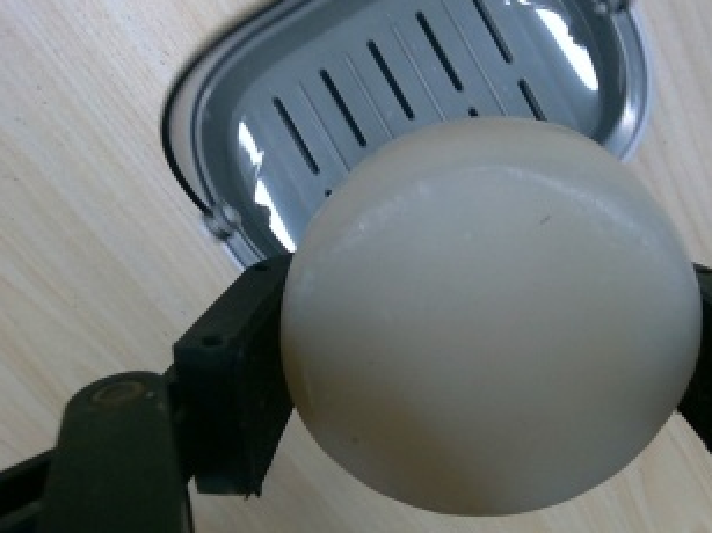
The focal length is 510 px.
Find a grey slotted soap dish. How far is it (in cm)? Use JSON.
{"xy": [374, 56], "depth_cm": 17.1}
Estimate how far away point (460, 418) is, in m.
0.07
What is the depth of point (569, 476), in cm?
7.9
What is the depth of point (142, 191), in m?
0.18
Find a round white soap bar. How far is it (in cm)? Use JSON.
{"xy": [490, 314], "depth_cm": 7.0}
